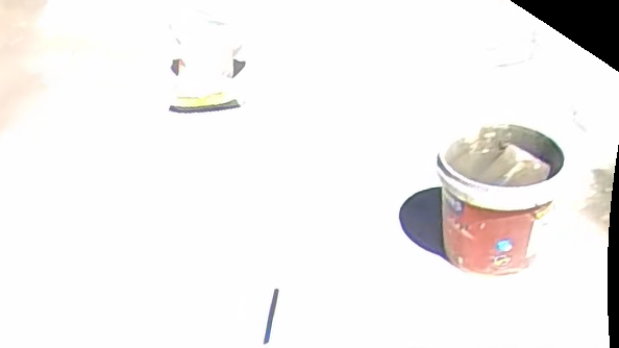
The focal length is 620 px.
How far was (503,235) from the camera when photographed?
1414mm

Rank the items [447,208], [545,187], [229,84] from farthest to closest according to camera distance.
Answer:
[229,84] > [447,208] > [545,187]

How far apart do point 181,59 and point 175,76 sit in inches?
2.77

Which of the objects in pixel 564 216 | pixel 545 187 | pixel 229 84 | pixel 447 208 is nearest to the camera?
pixel 545 187

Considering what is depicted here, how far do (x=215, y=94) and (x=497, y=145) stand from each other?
4.019 ft

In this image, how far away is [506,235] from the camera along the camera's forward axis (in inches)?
55.77

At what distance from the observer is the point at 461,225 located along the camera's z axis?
1.460m

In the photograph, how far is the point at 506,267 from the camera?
148.6 cm

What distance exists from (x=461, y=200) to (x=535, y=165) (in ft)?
0.696

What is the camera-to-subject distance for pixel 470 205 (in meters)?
1.410

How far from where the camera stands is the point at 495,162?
1528 mm

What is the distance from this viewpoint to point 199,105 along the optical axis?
226.5 cm

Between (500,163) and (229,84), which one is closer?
(500,163)

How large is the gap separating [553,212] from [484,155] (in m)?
0.293

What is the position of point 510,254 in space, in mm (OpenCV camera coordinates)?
(468, 188, 1457)

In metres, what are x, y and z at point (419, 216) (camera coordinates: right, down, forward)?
(0.285, 0.109, 1.618)

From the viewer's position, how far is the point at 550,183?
131.0 cm

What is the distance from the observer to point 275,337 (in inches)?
110.92

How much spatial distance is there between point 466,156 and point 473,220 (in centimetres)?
18.8

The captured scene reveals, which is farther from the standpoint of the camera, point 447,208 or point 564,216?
point 564,216

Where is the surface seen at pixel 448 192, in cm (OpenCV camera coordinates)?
(32.0, 4.2, 143.4)

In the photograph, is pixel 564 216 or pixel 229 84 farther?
pixel 229 84

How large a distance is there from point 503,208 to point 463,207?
91 mm
